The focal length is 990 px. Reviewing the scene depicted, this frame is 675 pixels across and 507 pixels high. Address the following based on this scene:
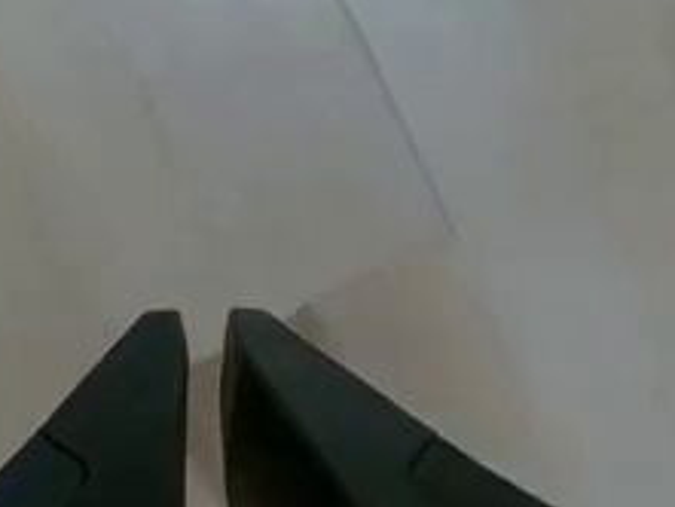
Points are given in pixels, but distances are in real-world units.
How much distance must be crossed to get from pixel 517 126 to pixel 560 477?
0.046 m

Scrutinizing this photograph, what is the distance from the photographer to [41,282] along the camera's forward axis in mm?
122

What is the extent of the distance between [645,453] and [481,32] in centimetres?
5.9

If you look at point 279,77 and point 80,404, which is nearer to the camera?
point 80,404

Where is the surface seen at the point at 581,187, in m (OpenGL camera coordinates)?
(0.030, 0.009, -0.137)

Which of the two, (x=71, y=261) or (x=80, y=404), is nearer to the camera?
(x=80, y=404)

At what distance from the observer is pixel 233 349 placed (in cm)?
10.7

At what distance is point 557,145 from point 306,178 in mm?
32

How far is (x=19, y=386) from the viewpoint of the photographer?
122mm

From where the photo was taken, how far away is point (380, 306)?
0.132m

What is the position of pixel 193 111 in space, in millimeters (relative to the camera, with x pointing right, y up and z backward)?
(-18, 18, -124)

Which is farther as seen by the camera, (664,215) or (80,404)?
(664,215)

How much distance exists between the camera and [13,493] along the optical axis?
6.5cm

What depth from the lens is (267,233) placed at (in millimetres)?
128

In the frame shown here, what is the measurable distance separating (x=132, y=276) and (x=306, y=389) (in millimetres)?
44

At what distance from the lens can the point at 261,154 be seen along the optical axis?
127 mm

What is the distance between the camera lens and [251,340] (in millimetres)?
100

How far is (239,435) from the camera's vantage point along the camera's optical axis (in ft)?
0.329

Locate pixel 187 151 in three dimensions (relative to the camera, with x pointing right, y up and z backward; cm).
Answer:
(-1.9, 1.3, -12.4)

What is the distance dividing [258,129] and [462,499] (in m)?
0.066

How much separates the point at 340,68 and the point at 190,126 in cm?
2.0
